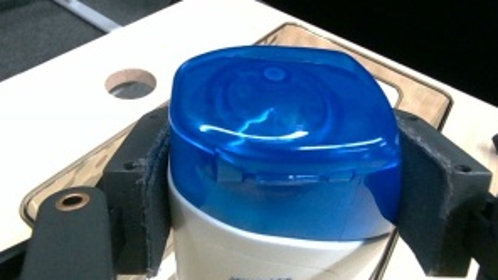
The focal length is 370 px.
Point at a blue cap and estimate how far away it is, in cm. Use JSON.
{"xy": [286, 159], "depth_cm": 6.9}
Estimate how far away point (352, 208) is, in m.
0.074
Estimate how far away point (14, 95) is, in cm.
32.6
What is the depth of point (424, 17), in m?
0.847
